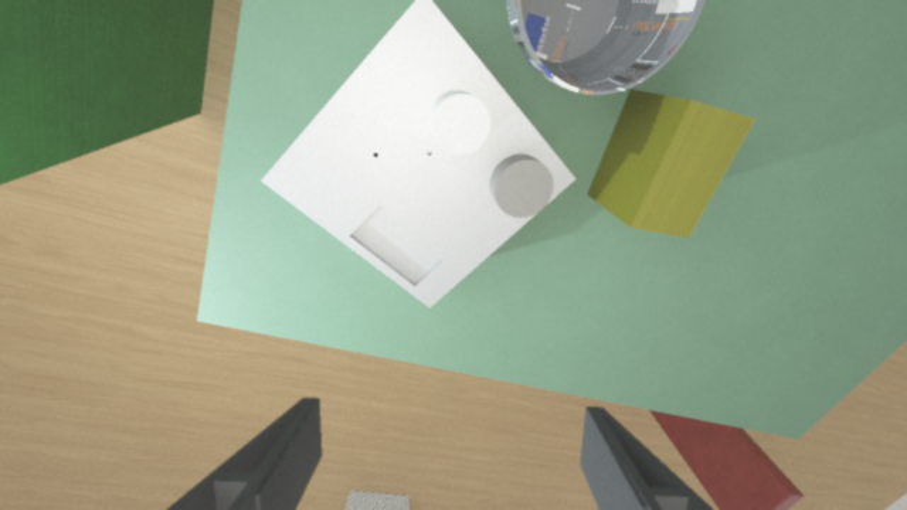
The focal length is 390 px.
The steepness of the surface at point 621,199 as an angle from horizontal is 90 deg.
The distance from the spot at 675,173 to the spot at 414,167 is 0.231 m.
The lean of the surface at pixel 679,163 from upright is 90 deg.
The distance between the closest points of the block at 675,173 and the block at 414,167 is 0.056 m.
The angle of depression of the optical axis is 61 deg.
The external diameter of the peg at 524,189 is 0.053 m.
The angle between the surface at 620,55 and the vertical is 13 deg.
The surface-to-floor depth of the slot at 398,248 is 0.007 m.
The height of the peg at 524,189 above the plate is 0.021 m.
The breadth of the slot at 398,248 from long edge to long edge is 0.042 m.
